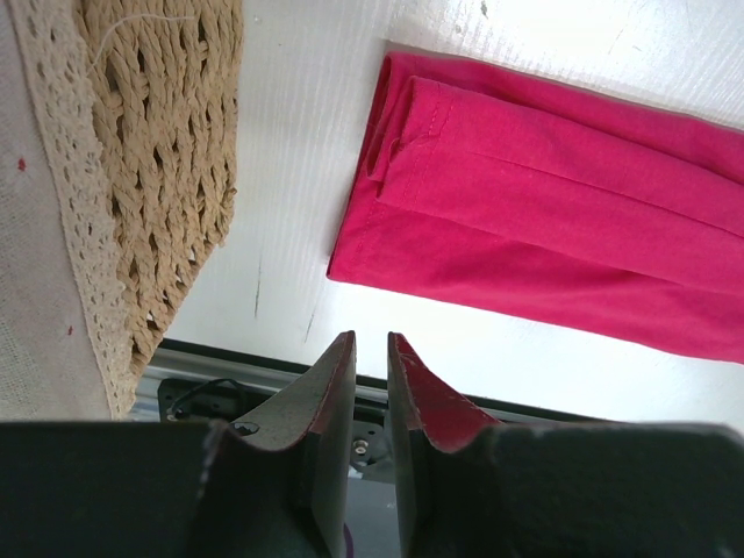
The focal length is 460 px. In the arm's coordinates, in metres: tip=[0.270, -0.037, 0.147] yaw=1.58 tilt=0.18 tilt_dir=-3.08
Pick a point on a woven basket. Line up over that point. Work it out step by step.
Woven basket: at (164, 76)
Going straight down, the gripper lands at: (374, 178)
Error right in the image ≈ -0.066 m
Error up in the image ≈ 0.068 m
Image right, in the arm's axes = (cos(yaw), sin(yaw)) = (cos(1.58), sin(1.58)) = (-0.009, 1.000)
Image up, in the arm's axes = (-sin(yaw), cos(yaw)) = (-1.000, -0.009)
Move = error right × image right + error up × image up = -0.066 × (-0.009, 1.000) + 0.068 × (-1.000, -0.009) = (-0.067, -0.067) m
Target = tip + move = (0.270, -0.037) + (-0.067, -0.067) = (0.203, -0.104) m
Length of the move = √((-0.067)² + (-0.067)²) = 0.095 m
Lined up before moving (within 0.02 m)? 0.095 ≥ 0.02, so no
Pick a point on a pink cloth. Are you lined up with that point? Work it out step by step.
Pink cloth: at (517, 194)
Going straight down, the gripper lands at: (374, 178)
Error right in the image ≈ 0.075 m
Error up in the image ≈ -0.007 m
Image right, in the arm's axes = (cos(yaw), sin(yaw)) = (cos(1.58), sin(1.58)) = (-0.009, 1.000)
Image up, in the arm's axes = (-sin(yaw), cos(yaw)) = (-1.000, -0.009)
Move = error right × image right + error up × image up = 0.075 × (-0.009, 1.000) + (-0.007) × (-1.000, -0.009) = (0.006, 0.075) m
Target = tip + move = (0.270, -0.037) + (0.006, 0.075) = (0.276, 0.038) m
Length of the move = √(0.006² + 0.075²) = 0.075 m
Lined up (within 0.02 m)? 0.075 ≥ 0.02, so no
